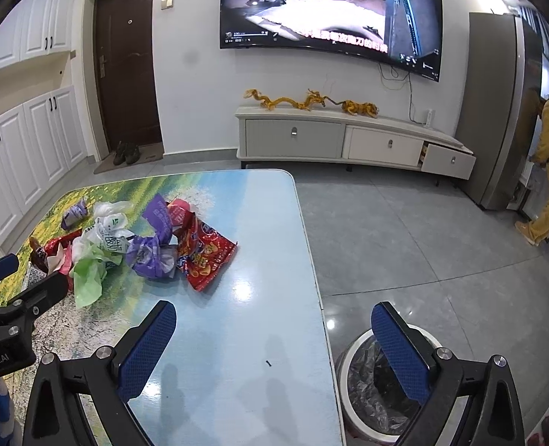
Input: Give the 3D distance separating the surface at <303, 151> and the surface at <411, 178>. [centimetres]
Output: 93
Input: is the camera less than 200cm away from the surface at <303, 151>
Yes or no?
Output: Yes
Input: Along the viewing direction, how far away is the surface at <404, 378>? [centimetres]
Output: 6
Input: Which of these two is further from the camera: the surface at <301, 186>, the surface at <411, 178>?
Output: surface at <411, 178>
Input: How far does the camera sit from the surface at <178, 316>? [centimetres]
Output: 21
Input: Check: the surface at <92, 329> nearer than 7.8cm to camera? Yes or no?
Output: No
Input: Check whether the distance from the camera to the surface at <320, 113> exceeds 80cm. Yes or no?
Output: Yes
